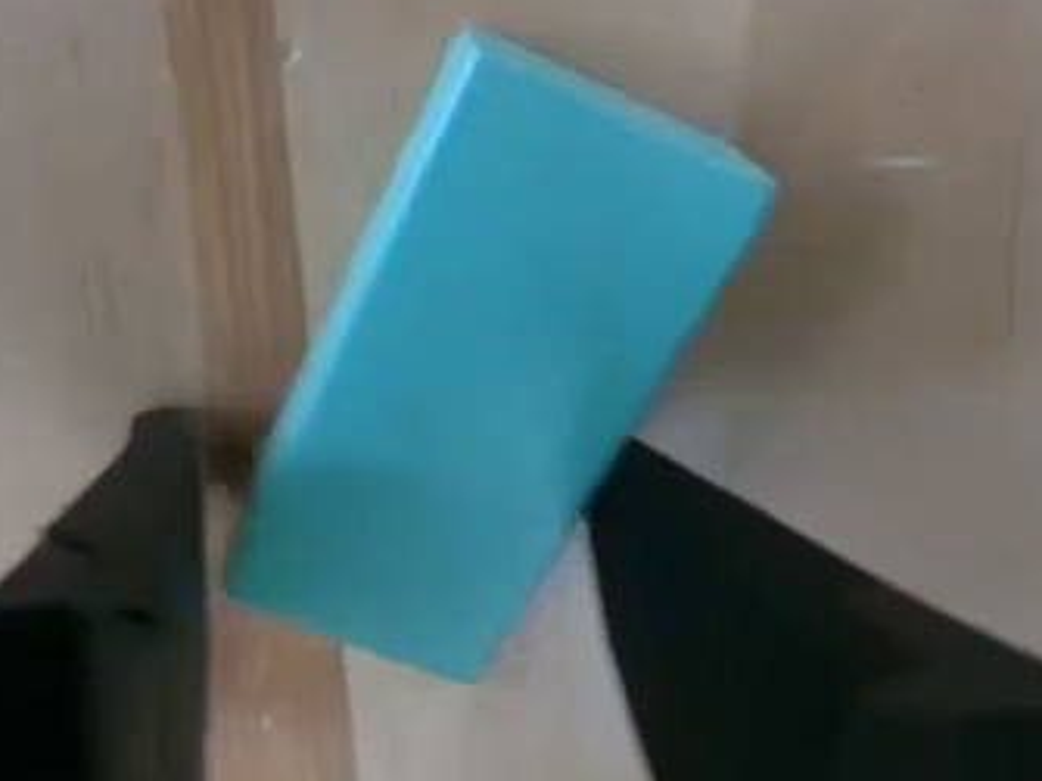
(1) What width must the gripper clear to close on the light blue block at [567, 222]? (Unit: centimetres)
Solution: 2.9 centimetres.
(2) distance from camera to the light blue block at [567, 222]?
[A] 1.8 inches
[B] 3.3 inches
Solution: [B] 3.3 inches
